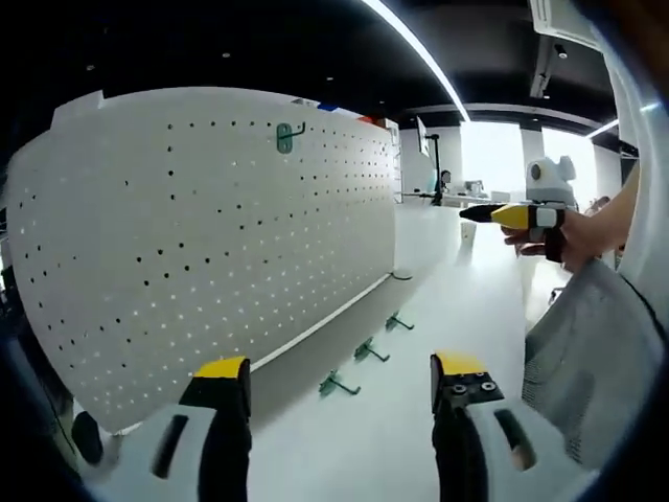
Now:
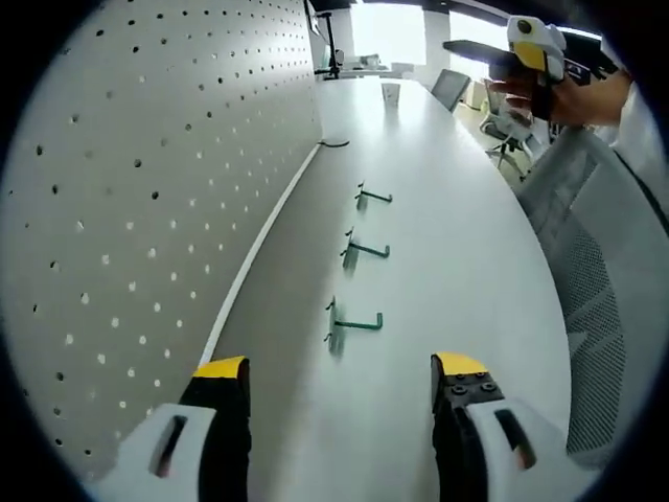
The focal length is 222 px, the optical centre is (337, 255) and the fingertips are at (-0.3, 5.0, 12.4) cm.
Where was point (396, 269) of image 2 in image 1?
[387, 369]
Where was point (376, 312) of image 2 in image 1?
[358, 385]
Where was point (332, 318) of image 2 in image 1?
[329, 377]
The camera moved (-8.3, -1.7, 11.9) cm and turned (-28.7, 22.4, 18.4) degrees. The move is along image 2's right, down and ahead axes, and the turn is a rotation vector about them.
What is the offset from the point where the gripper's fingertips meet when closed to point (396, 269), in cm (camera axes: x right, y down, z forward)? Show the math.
Match in image 1: (387, 369)
Lens distortion: too large to triangulate
Depth: about 20.3 cm
Right of the camera = (x - centre x) * depth / focal length = (396 - 337) * 20.3 / 222 = 5.4 cm
Down from the camera = (y - centre y) * depth / focal length = (269 - 255) * 20.3 / 222 = 1.3 cm
From the fingertips = (right, down, depth) - fingertips = (5.4, 1.3, 20.3) - (-0.3, 5.0, 12.4) = (5.7, -3.7, 7.9) cm
Between the fingers? no
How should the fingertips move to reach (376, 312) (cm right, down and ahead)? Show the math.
Match in image 1: (358, 385)
Lens distortion: too large to triangulate
Depth: about 17.8 cm
Right of the camera = (x - centre x) * depth / focal length = (376 - 337) * 17.8 / 222 = 3.1 cm
Down from the camera = (y - centre y) * depth / focal length = (312 - 255) * 17.8 / 222 = 4.6 cm
From the fingertips = (right, down, depth) - fingertips = (3.1, 4.6, 17.8) - (-0.3, 5.0, 12.4) = (3.4, -0.4, 5.4) cm
Between the fingers? no
